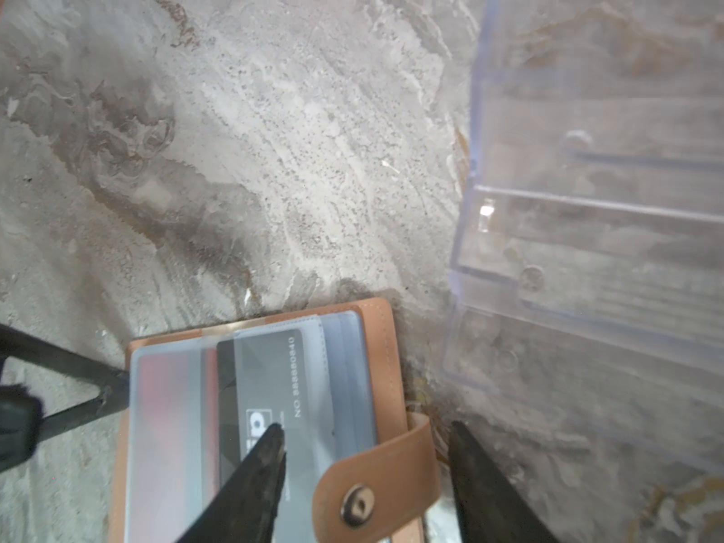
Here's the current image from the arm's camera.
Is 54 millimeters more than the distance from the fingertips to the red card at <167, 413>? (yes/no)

No

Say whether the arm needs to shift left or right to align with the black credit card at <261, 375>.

left

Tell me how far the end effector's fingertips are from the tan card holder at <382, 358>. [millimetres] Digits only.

30

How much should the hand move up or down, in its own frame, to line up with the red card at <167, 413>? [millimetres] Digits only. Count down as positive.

39

